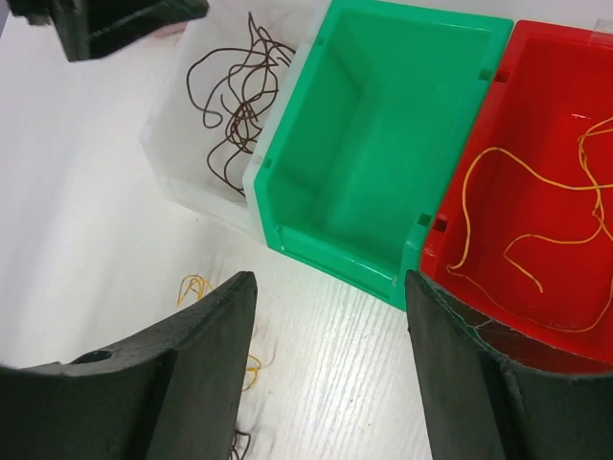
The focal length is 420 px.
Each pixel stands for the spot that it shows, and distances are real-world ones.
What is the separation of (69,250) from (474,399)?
49.1 cm

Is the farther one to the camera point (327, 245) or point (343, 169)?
point (343, 169)

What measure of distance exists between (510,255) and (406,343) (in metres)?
0.10

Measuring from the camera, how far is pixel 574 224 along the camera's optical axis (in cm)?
25.6

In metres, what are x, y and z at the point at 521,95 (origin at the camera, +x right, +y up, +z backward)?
(0.131, 0.082, -0.243)

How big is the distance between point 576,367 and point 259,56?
1.241ft

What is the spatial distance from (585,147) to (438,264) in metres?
0.14

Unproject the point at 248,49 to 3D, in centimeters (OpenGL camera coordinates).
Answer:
(-5.2, 16.3, -37.8)

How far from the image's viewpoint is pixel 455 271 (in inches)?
10.75

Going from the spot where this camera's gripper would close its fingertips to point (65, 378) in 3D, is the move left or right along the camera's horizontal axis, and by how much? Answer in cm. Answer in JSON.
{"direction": "left", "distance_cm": 3.4}

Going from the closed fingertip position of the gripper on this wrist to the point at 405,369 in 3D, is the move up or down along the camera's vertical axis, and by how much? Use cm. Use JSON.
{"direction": "down", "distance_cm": 8.3}

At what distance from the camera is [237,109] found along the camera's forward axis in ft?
1.29

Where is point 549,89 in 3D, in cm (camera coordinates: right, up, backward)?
(15.2, 8.8, -24.8)

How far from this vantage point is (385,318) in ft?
1.00

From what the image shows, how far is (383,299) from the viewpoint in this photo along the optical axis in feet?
0.90

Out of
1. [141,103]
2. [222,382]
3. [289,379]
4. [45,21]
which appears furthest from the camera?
[141,103]

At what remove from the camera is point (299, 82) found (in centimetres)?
27.9

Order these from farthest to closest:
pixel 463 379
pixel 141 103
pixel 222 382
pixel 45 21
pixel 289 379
pixel 141 103, pixel 289 379, pixel 45 21, pixel 222 382, pixel 463 379

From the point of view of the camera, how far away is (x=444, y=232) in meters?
0.22

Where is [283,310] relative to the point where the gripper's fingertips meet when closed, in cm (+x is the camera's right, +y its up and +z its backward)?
(-2.6, -4.9, -19.4)

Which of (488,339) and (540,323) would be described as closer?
(488,339)

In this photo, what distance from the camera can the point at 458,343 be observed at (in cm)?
8.3

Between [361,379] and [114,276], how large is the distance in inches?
10.89

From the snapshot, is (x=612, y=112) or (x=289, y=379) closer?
(x=612, y=112)

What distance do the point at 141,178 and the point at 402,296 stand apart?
1.011 ft

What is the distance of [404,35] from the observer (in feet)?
0.88

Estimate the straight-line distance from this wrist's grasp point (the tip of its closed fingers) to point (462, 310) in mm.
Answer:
58
